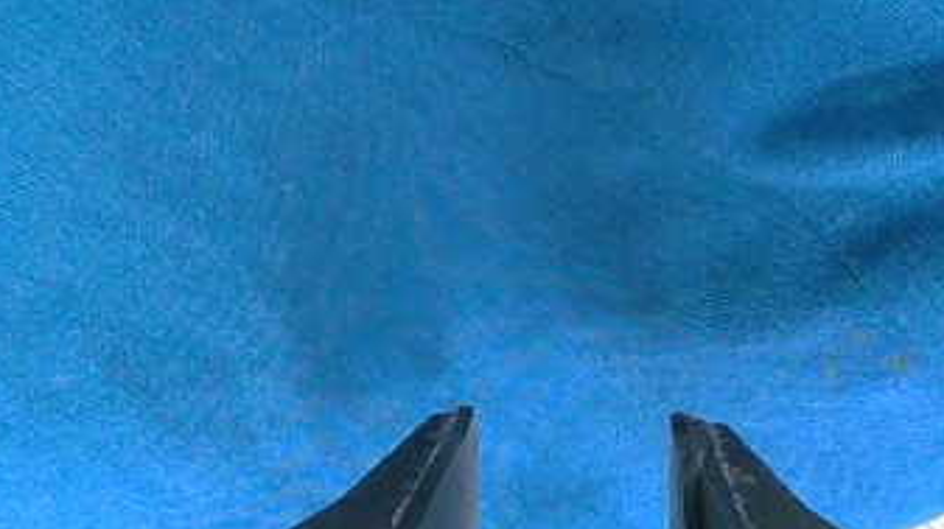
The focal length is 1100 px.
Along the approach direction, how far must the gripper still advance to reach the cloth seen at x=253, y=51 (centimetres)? 1.5
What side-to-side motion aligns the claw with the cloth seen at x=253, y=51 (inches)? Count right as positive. -1.4
